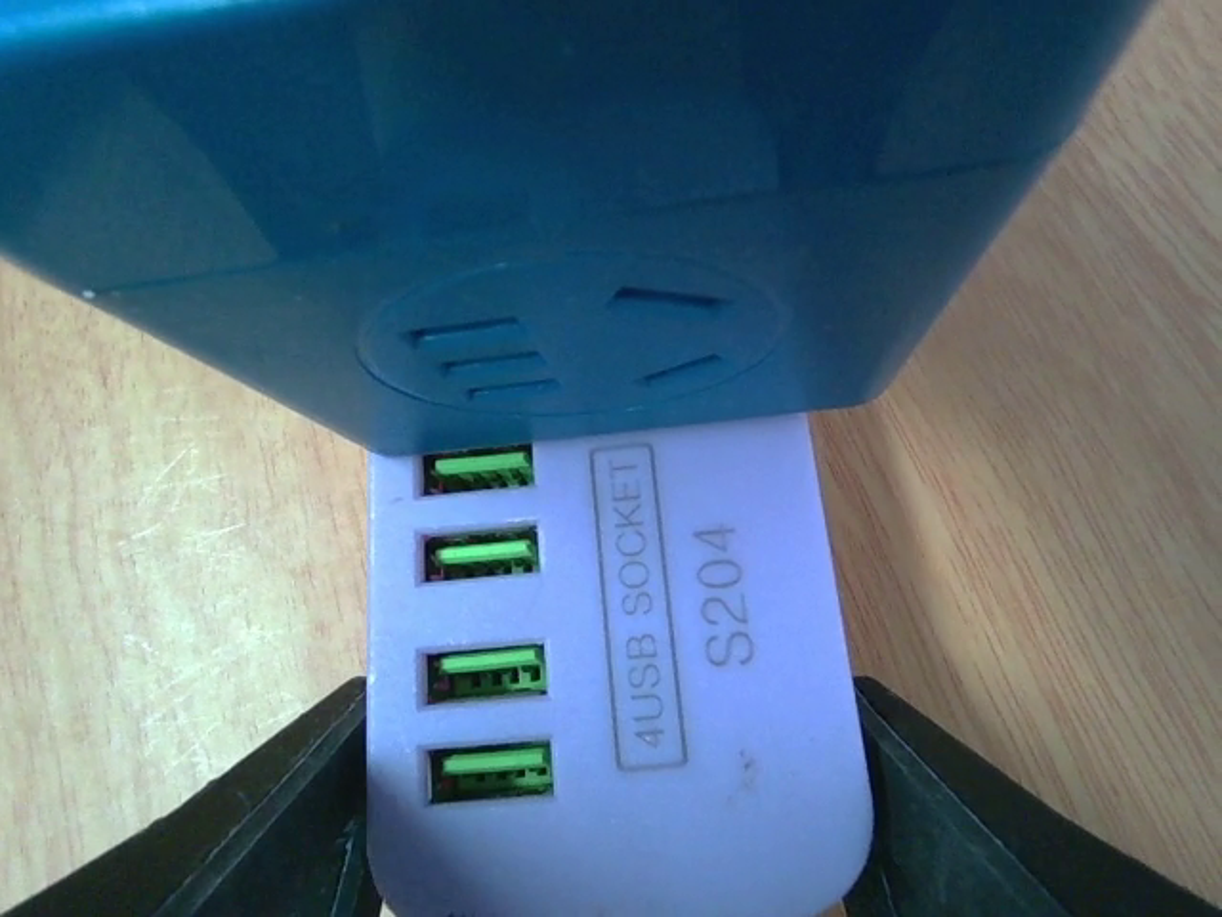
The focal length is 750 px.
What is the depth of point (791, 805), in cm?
7.2
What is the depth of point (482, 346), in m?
0.06
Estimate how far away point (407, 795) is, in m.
0.07
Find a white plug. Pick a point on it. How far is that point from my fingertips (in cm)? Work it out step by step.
Where the fingertips would meet: pixel (610, 719), depth ≈ 9.5 cm
White plug: pixel (617, 730), depth ≈ 7.5 cm
Forward = object depth − fingertip depth = 7.5 − 9.5 = -2.0 cm
Right of the fingertips ≈ 0.1 cm
Down from the fingertips ≈ -0.6 cm
Straight-line distance = √(forward² + right² + down²) = √((-2.0)² + 0.1² + (-0.6)²) = 2.1 cm
